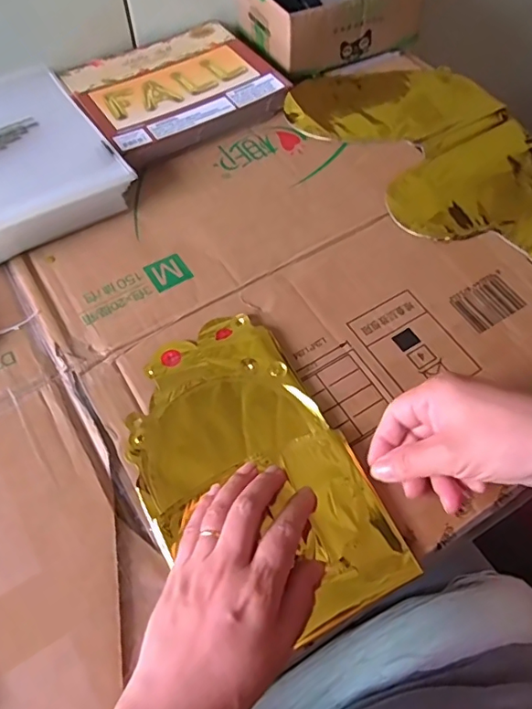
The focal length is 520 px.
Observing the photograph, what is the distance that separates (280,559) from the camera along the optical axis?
30.0 cm

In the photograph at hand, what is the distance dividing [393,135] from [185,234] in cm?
25.2

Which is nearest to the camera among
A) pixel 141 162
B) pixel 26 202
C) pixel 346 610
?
pixel 346 610

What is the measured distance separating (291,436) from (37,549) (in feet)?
0.602

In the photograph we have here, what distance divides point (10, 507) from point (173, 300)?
196 mm

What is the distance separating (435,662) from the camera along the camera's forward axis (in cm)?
47.5

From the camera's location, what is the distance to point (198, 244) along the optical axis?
0.470m

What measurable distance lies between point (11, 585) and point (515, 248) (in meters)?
0.475

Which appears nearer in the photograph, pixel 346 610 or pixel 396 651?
pixel 346 610

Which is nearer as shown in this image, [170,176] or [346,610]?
[346,610]

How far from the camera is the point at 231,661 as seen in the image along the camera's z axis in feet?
0.887

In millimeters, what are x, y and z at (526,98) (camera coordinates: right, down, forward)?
(656, -647, 1317)

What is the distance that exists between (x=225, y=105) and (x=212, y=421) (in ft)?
1.150

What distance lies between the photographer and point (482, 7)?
1195 mm

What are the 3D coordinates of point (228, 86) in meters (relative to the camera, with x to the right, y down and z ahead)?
(-0.041, -0.289, 0.562)

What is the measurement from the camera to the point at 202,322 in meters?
0.425

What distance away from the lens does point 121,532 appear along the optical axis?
347 mm

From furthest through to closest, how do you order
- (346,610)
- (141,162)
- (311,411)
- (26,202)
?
(141,162), (26,202), (311,411), (346,610)

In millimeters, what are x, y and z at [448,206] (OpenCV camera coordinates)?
(169, -138, 485)

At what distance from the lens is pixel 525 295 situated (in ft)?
1.464

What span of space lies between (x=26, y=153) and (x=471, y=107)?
1.496 ft

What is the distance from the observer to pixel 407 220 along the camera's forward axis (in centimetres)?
48.1
